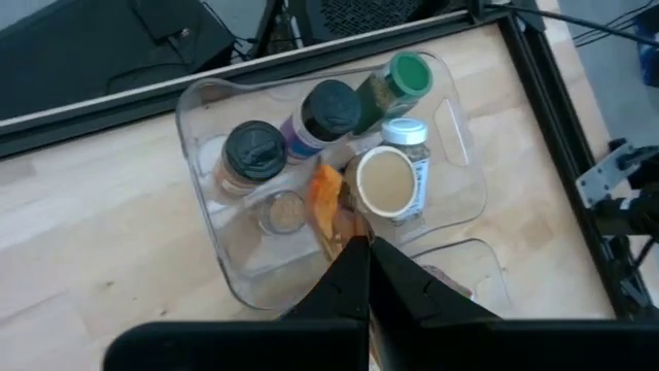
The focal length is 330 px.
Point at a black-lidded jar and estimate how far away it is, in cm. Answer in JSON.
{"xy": [253, 152], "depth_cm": 23.2}
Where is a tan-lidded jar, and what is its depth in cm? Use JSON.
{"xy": [388, 180], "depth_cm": 26.9}
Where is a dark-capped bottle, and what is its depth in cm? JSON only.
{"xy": [332, 108], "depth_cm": 25.4}
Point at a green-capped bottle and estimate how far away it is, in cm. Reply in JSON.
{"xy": [410, 75], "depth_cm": 29.5}
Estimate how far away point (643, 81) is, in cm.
235.7
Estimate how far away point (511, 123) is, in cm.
50.6
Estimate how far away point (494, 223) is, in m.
0.466
